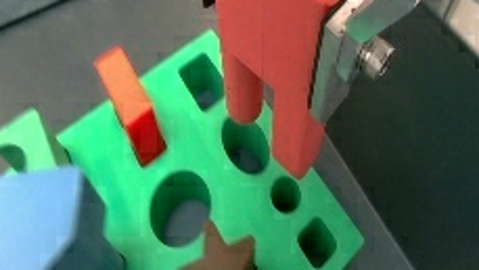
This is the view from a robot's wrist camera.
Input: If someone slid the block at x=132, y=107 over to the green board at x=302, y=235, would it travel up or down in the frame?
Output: down
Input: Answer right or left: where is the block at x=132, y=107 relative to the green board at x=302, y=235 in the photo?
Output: left
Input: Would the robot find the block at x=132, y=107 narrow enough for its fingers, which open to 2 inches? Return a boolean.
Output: true
